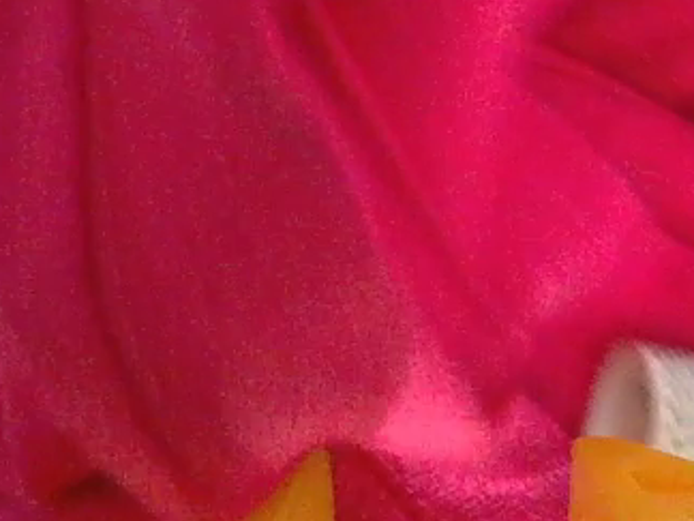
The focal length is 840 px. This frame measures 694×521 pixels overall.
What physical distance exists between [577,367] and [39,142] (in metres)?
0.071

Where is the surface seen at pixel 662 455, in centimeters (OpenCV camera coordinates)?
(3.1, 1.9, 8.2)

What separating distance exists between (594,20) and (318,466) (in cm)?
7.0

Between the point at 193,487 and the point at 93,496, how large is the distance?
0.011 metres

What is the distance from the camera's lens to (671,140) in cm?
11.8

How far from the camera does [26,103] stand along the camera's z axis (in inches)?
3.27

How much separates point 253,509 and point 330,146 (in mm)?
34

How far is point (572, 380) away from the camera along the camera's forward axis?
0.368ft

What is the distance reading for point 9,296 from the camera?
82 mm

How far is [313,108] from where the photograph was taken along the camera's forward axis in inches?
3.29

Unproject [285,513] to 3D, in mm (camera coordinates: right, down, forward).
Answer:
(-5, 22, 77)

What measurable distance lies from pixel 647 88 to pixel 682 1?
0.014 m

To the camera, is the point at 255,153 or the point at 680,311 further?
the point at 680,311

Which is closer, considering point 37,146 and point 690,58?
point 37,146

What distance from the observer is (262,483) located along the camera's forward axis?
0.081 metres

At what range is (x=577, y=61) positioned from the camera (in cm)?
11.3

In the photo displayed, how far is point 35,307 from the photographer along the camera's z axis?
0.081 m

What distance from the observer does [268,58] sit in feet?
0.270

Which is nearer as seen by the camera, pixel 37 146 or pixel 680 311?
pixel 37 146

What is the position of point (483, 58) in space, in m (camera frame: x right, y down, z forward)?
(0.016, -0.024, 0.097)
